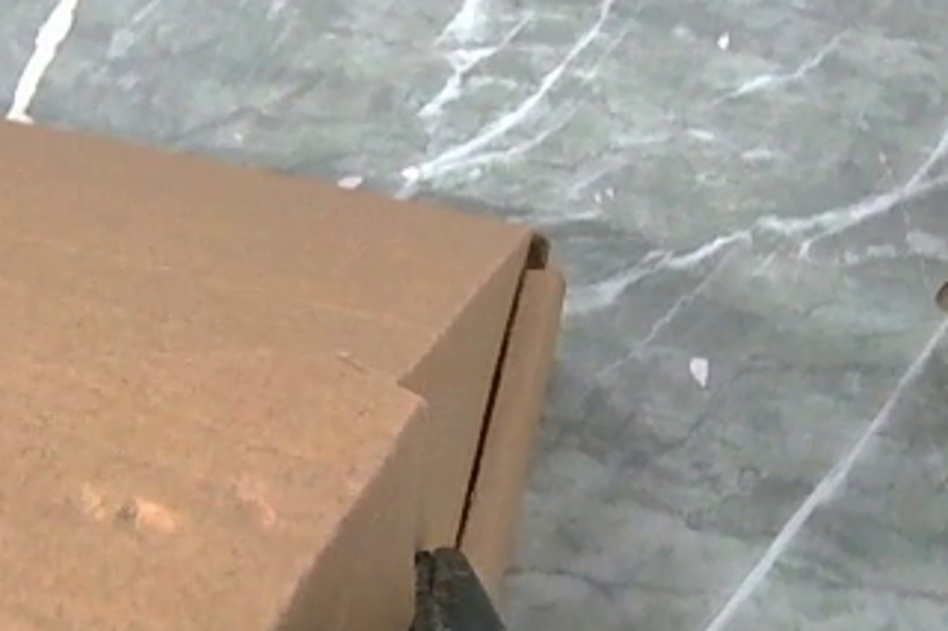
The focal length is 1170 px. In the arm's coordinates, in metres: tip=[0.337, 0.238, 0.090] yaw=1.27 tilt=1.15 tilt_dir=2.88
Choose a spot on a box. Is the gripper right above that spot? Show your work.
Box: pixel (102, 428)
Where the gripper would land: (418, 558)
Error right in the image ≈ -0.019 m
Error up in the image ≈ 0.001 m
Image right, in the arm's axes = (cos(yaw), sin(yaw)) = (cos(1.27), sin(1.27)) = (0.296, 0.955)
Image up, in the arm's axes = (-sin(yaw), cos(yaw)) = (-0.955, 0.296)
Move = error right × image right + error up × image up = -0.019 × (0.296, 0.955) + 0.001 × (-0.955, 0.296) = (-0.007, -0.018) m
Target = tip + move = (0.337, 0.238) + (-0.007, -0.018) = (0.330, 0.220) m
Distance to move = √((-0.007)² + (-0.018)²) = 0.019 m
Lined up (within 0.02 m)? 0.019 < 0.02, so yes
